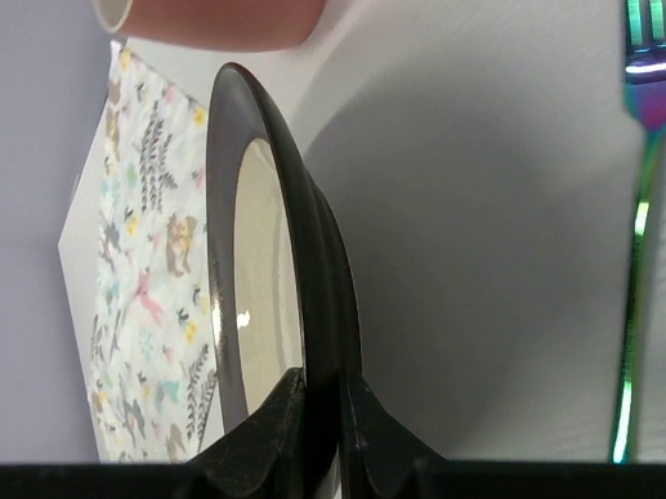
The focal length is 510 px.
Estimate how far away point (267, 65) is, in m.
0.32
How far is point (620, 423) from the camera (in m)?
0.17
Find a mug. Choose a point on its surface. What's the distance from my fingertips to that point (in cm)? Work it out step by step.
Where the fingertips would meet: at (322, 378), depth: about 14.9 cm
Mug: at (208, 25), depth: about 24.4 cm
Ahead = object depth - fingertip depth = 24.4 - 14.9 = 9.5 cm
Right of the fingertips: about -5.6 cm
Down from the fingertips: about -15.8 cm
Distance = sqrt(ahead^2 + right^2 + down^2) = sqrt(9.5^2 + (-5.6)^2 + (-15.8)^2) = 19.3 cm
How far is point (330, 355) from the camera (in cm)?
13.0
